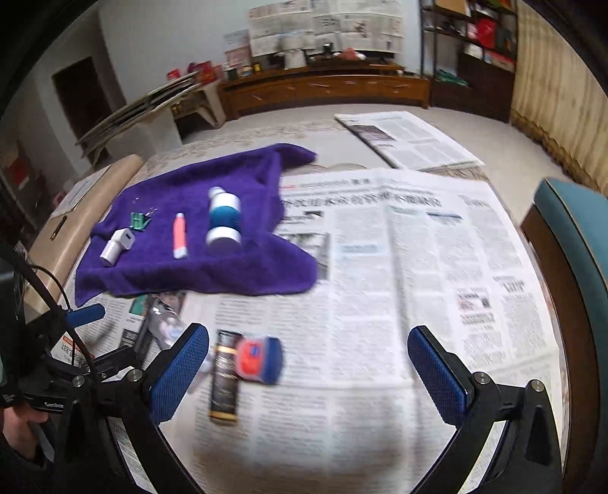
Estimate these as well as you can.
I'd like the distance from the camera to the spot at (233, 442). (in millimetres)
about 137 millimetres
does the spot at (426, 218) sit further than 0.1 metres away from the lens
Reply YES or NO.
YES
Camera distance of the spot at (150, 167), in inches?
about 19 inches
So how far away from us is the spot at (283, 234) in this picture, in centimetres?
about 26 centimetres
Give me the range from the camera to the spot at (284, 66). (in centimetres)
about 147 centimetres
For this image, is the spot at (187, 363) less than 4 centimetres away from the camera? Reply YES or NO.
NO
